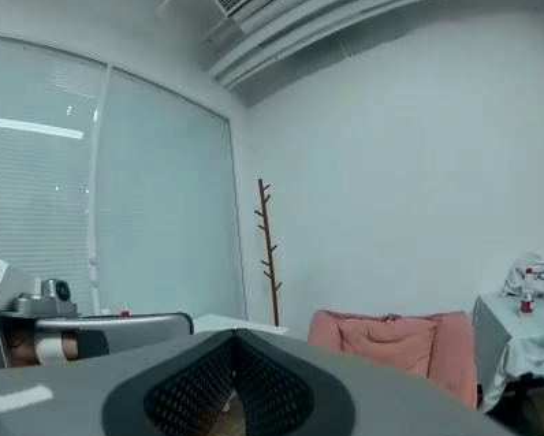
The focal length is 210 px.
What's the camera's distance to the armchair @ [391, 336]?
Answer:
0.69 m.
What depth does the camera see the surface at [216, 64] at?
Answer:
1.56 m.
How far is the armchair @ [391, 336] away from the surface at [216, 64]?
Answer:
2.20 m.
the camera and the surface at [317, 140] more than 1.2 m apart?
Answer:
Yes.
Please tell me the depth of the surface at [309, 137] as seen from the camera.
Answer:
1.66 m.
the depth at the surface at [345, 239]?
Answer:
1.46 m.
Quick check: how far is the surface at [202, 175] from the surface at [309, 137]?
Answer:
0.91 m.
